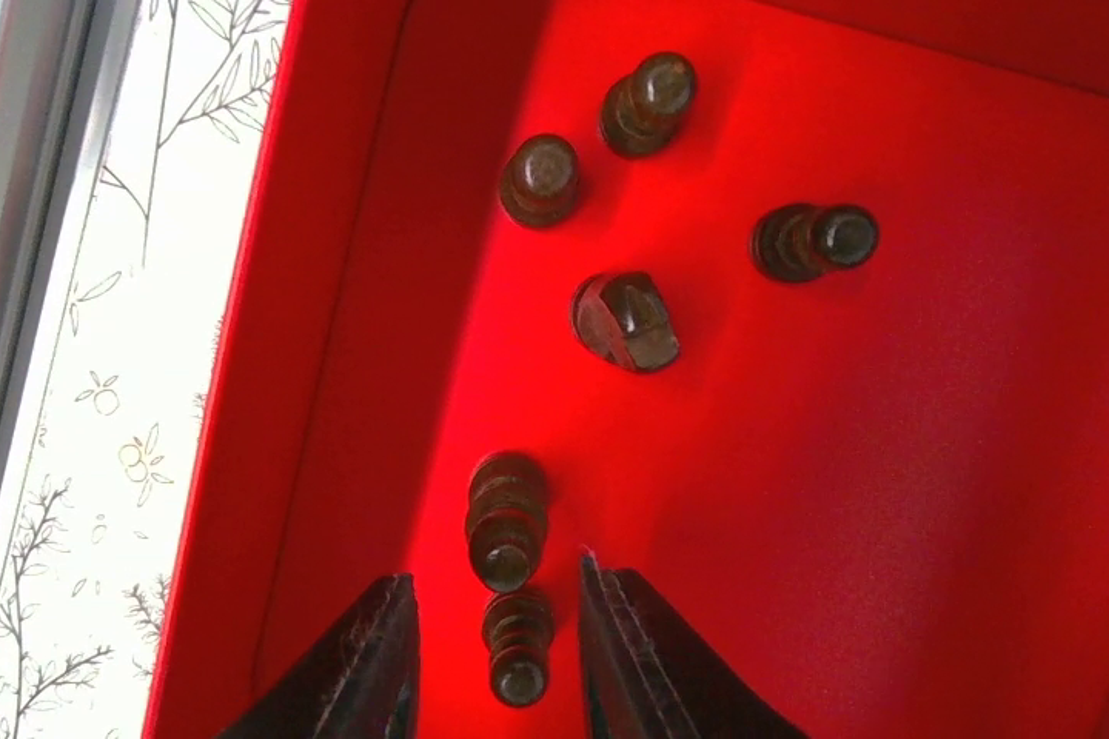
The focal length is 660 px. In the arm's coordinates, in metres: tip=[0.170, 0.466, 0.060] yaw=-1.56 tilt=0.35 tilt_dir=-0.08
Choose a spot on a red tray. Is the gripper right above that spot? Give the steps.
Red tray: at (866, 481)
Where the gripper would land: (512, 572)
Error right in the image ~ 0.076 m
Error up in the image ~ 0.006 m
Image right, in the arm's axes = (cos(yaw), sin(yaw)) = (cos(-1.56), sin(-1.56)) = (0.011, -1.000)
Image up, in the arm's axes = (-sin(yaw), cos(yaw)) = (1.000, 0.011)
Move = error right * image right + error up * image up = 0.076 * (0.011, -1.000) + 0.006 * (1.000, 0.011) = (0.007, -0.076) m
Target = tip + move = (0.170, 0.466) + (0.007, -0.076) = (0.177, 0.390) m
Length of the move = sqrt(0.007**2 + (-0.076)**2) = 0.076 m
Lined up (within 0.02 m)? 0.076 >= 0.02, so no
